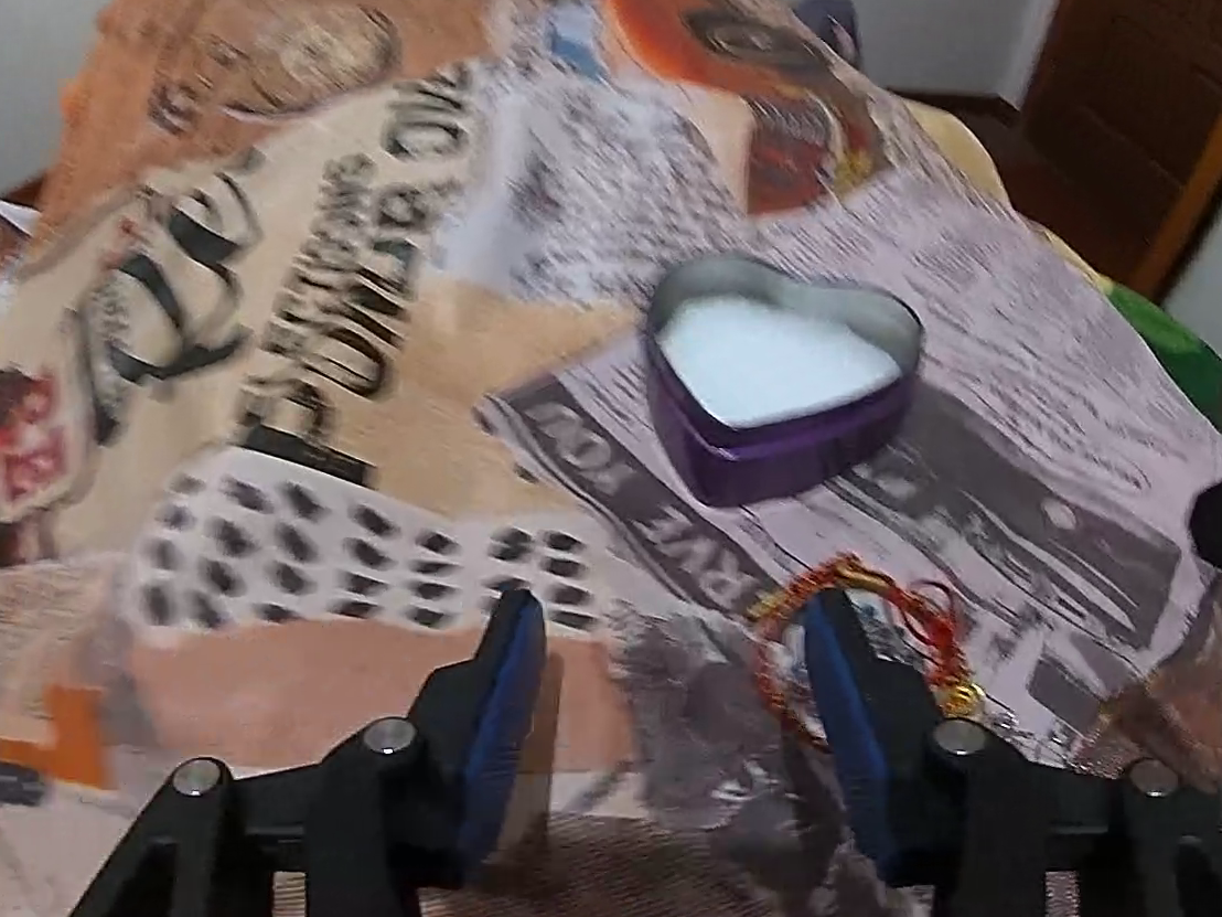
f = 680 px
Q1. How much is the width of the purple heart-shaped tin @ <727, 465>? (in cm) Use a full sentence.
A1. Edge to edge, the purple heart-shaped tin @ <727, 465> spans 8.8 cm.

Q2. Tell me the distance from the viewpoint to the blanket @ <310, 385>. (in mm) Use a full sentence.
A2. From where the picture was taken, the blanket @ <310, 385> is about 178 mm away.

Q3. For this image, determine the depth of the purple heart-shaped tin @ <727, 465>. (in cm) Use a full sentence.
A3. The purple heart-shaped tin @ <727, 465> appears at a camera distance of 20.2 cm.

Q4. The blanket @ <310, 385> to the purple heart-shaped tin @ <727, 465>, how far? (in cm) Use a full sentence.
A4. The straight-line distance between the blanket @ <310, 385> and the purple heart-shaped tin @ <727, 465> is 12.7 cm.

